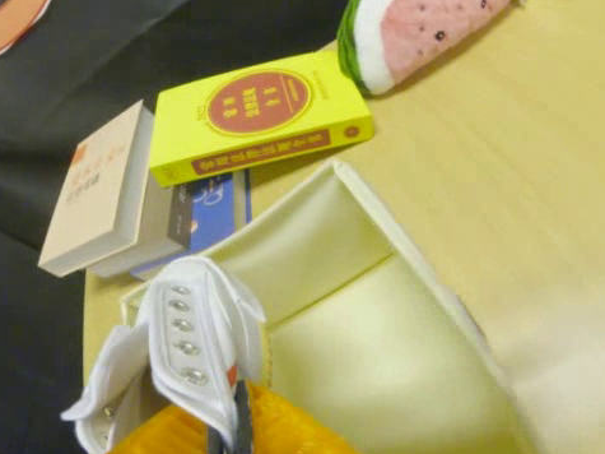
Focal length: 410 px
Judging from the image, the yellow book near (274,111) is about two hundred fifty-nine millimetres long.
